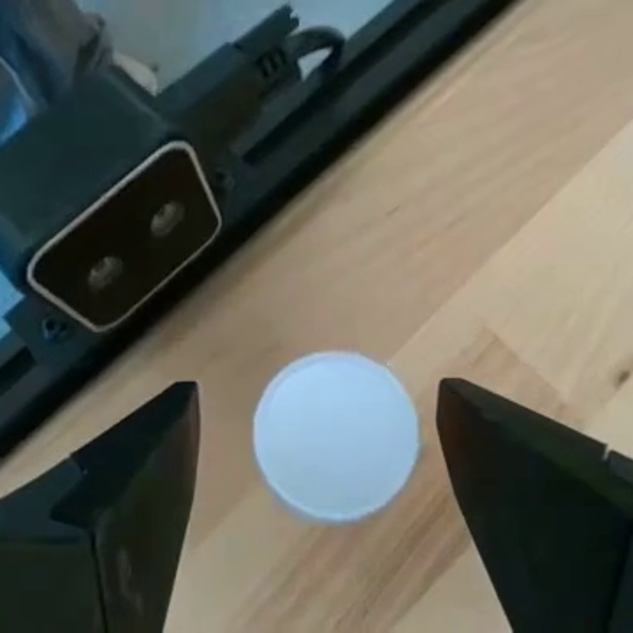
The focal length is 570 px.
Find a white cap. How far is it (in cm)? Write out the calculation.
Pixel: (334, 415)
Endpoints: (336, 352), (336, 521)
Size in pixels = 521 − 352 = 169 px
True size ≈ 2.6 cm
Depth = focal length × true size / size in pixels = 570 × 2.6 / 169 = 8.8 cm
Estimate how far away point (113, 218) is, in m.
0.119
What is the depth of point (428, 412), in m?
0.149
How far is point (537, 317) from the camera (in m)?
0.152
